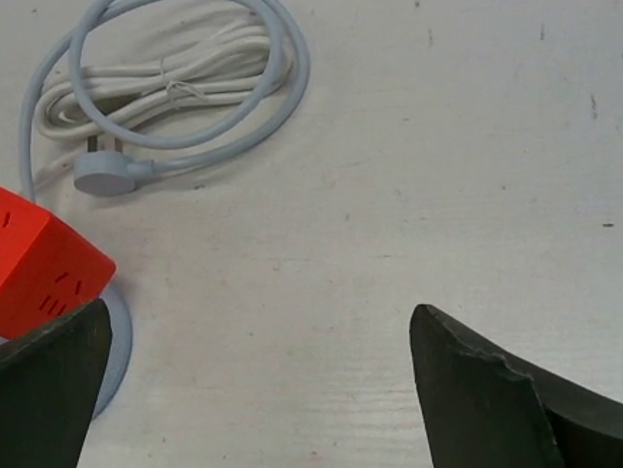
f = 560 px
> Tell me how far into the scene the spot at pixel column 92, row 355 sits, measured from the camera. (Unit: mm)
Its depth is about 134 millimeters.
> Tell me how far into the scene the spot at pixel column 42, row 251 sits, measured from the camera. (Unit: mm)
Its depth is about 249 millimeters.
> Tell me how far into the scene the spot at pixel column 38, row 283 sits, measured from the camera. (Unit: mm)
Its depth is about 252 millimeters.
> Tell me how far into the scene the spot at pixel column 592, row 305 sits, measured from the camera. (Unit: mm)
Its depth is about 259 millimeters.
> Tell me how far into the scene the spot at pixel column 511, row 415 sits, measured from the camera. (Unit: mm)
Its depth is about 86 millimeters.
